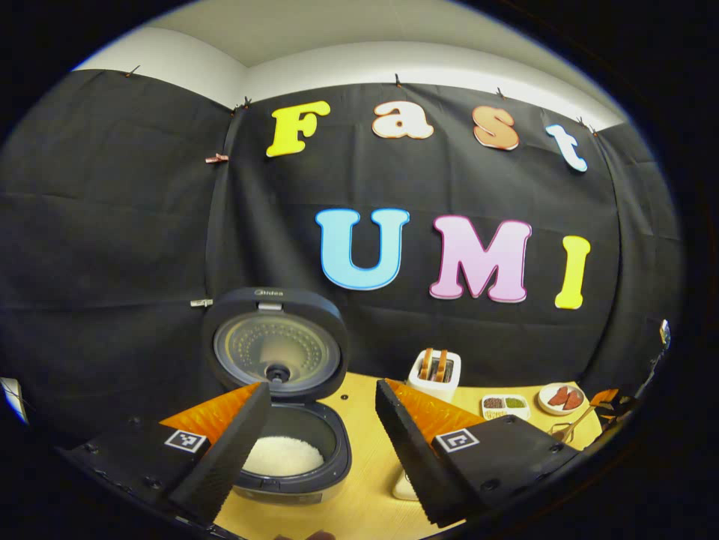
Operator: The spot at pixel (354,106): how much farther than the open rice cooker near (282,405)?
A) 45.1 cm B) 32.0 cm
Robot: A
Operator: Going by depth from the camera, is the spot at pixel (314,447) the nearer one relative to the spot at pixel (367,331)?
A) Yes B) No
Robot: A
Operator: How far is the spot at pixel (159,398) from me, looking through this camera?
A) 29.1 cm B) 7.7 cm C) 56.5 cm D) 14.9 cm
Robot: C
Operator: How far back from the lens is the spot at pixel (414,336)?
A) 46.3 cm B) 26.9 cm C) 79.7 cm
Robot: C
Operator: Which of the two, the spot at pixel (333,223) or the spot at pixel (302,395), is further from the camera?
A) the spot at pixel (302,395) B) the spot at pixel (333,223)
Robot: B
